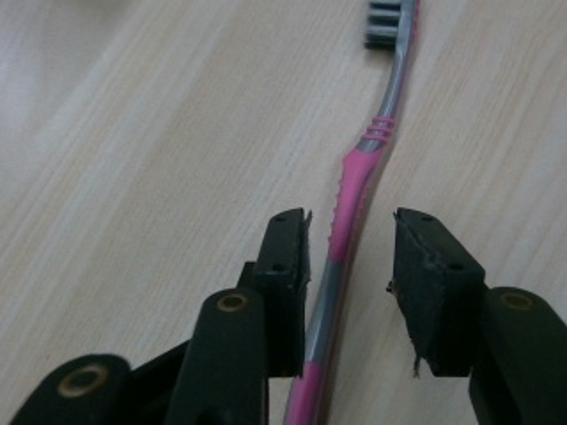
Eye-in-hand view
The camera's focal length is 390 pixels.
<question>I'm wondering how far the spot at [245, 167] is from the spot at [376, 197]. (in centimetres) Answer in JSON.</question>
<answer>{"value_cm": 4.9}</answer>
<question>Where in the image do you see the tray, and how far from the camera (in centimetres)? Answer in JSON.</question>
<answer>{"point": null, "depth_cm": null}</answer>
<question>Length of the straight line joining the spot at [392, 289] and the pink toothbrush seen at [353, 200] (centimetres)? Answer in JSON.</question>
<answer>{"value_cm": 3.2}</answer>
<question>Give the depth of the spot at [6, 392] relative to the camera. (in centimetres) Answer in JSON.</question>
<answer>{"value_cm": 15.0}</answer>
